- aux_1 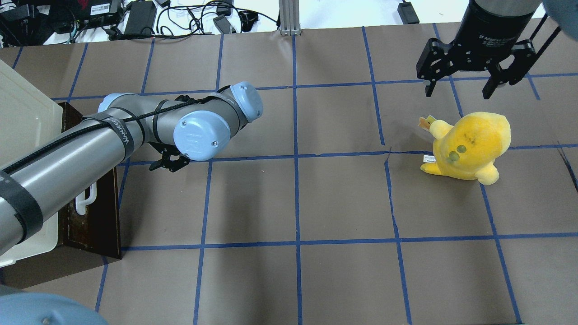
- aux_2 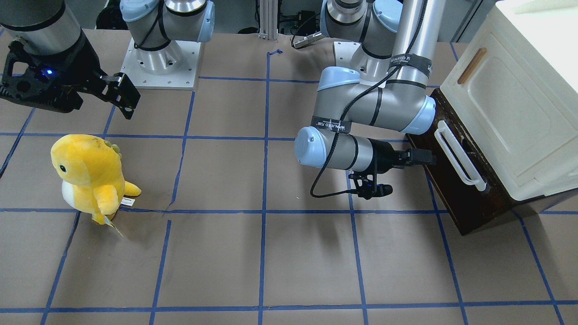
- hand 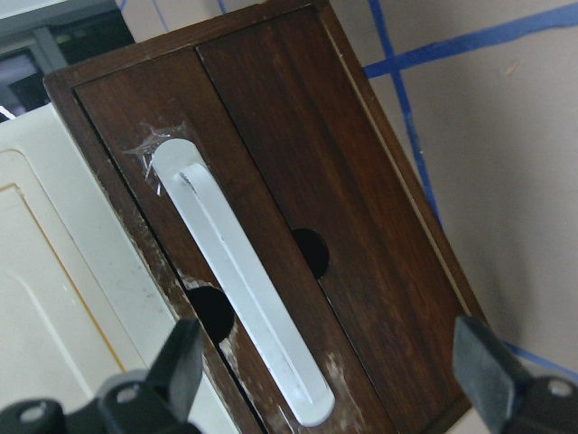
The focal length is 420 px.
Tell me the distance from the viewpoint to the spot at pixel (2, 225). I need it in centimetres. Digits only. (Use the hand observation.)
23.5
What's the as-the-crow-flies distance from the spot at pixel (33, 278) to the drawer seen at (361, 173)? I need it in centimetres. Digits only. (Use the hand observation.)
22.1
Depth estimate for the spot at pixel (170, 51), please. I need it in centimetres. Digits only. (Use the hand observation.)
27.1
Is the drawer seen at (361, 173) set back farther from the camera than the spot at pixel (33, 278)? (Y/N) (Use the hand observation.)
Y
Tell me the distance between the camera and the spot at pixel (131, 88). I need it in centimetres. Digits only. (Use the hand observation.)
26.0
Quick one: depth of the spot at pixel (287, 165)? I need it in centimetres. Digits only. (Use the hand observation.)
29.3
